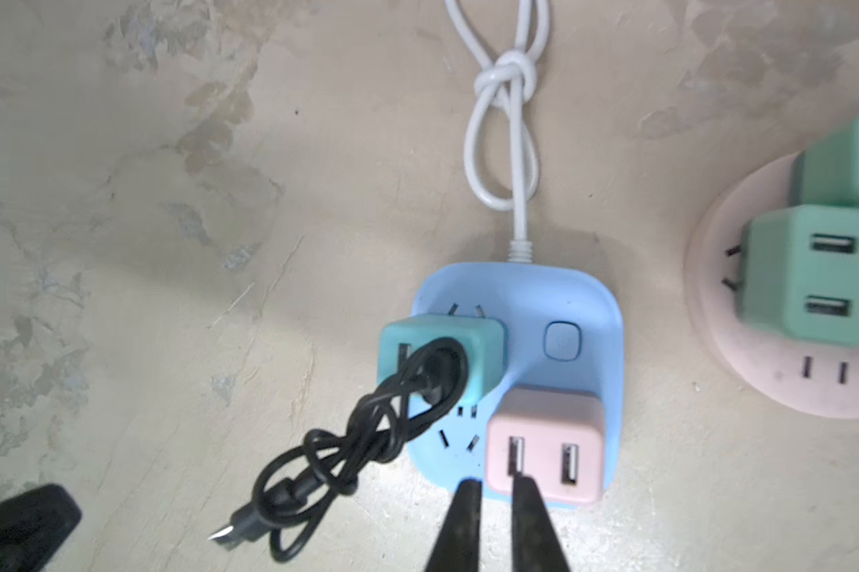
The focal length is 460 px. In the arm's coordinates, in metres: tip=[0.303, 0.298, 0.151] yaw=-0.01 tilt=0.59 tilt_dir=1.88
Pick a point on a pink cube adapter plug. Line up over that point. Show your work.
Pink cube adapter plug: pixel (544, 448)
Where the gripper would land: (529, 428)
Error right in the picture ≈ 0.005 m
Error up in the picture ≈ -0.006 m
Picture right, in the arm's axes = (cos(yaw), sin(yaw)) = (cos(-0.01), sin(-0.01)) = (1.000, -0.010)
Picture up, in the arm's axes = (-sin(yaw), cos(yaw)) = (0.010, 1.000)
Move = error right * picture right + error up * picture up = 0.005 * (1.000, -0.010) + (-0.006) * (0.010, 1.000) = (0.005, -0.006) m
Goal = tip + move = (0.303, 0.298) + (0.005, -0.006) = (0.308, 0.292) m
Distance to move = sqrt(0.005^2 + (-0.006)^2) = 0.008 m
Lined up to begin with (within 0.02 m)? 0.008 < 0.02, so yes
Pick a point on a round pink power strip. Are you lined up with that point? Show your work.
Round pink power strip: pixel (823, 386)
Where the gripper would land: (529, 428)
Error right in the picture ≈ 0.110 m
Error up in the picture ≈ 0.007 m
Picture right, in the arm's axes = (cos(yaw), sin(yaw)) = (cos(-0.01), sin(-0.01)) = (1.000, -0.010)
Picture up, in the arm's axes = (-sin(yaw), cos(yaw)) = (0.010, 1.000)
Move = error right * picture right + error up * picture up = 0.110 * (1.000, -0.010) + 0.007 * (0.010, 1.000) = (0.110, 0.006) m
Goal = tip + move = (0.303, 0.298) + (0.110, 0.006) = (0.413, 0.304) m
Distance to move = sqrt(0.110^2 + 0.006^2) = 0.110 m
Lined up (within 0.02 m)? 0.110 >= 0.02, so no
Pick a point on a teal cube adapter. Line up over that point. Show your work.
Teal cube adapter: pixel (482, 344)
Where the gripper would land: (529, 428)
Error right in the picture ≈ -0.016 m
Error up in the picture ≈ 0.026 m
Picture right, in the arm's axes = (cos(yaw), sin(yaw)) = (cos(-0.01), sin(-0.01)) = (1.000, -0.010)
Picture up, in the arm's axes = (-sin(yaw), cos(yaw)) = (0.010, 1.000)
Move = error right * picture right + error up * picture up = -0.016 * (1.000, -0.010) + 0.026 * (0.010, 1.000) = (-0.016, 0.026) m
Goal = tip + move = (0.303, 0.298) + (-0.016, 0.026) = (0.287, 0.324) m
Distance to move = sqrt((-0.016)^2 + 0.026^2) = 0.031 m
Lined up to begin with (within 0.02 m)? 0.031 >= 0.02, so no
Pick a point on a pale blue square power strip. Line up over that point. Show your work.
Pale blue square power strip: pixel (600, 309)
Where the gripper would land: (529, 428)
Error right in the picture ≈ 0.026 m
Error up in the picture ≈ 0.036 m
Picture right, in the arm's axes = (cos(yaw), sin(yaw)) = (cos(-0.01), sin(-0.01)) = (1.000, -0.010)
Picture up, in the arm's axes = (-sin(yaw), cos(yaw)) = (0.010, 1.000)
Move = error right * picture right + error up * picture up = 0.026 * (1.000, -0.010) + 0.036 * (0.010, 1.000) = (0.026, 0.036) m
Goal = tip + move = (0.303, 0.298) + (0.026, 0.036) = (0.329, 0.334) m
Distance to move = sqrt(0.026^2 + 0.036^2) = 0.044 m
Lined up to begin with (within 0.02 m)? 0.044 >= 0.02, so no
